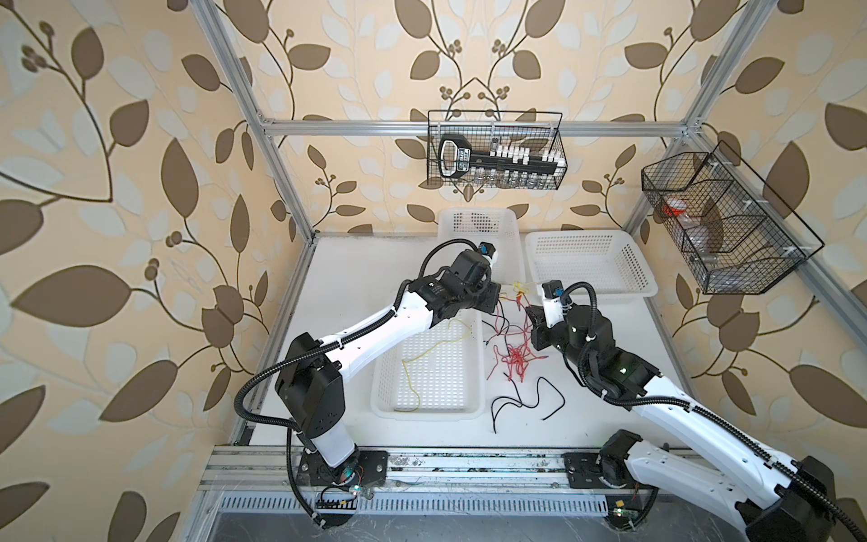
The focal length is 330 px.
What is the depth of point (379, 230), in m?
1.249
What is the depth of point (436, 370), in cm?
90.2
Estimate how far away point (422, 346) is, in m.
0.948
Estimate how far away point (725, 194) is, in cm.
77.6
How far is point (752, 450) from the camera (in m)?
0.429
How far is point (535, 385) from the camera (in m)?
0.853
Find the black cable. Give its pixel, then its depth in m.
(519, 399), 0.849 m
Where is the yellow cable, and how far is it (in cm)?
(461, 338), 94.9 cm
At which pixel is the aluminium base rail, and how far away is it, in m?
(514, 470), 0.763 m
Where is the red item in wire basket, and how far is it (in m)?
(676, 212), 0.827 m
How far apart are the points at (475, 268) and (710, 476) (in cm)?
49.6
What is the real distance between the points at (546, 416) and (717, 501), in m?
0.370
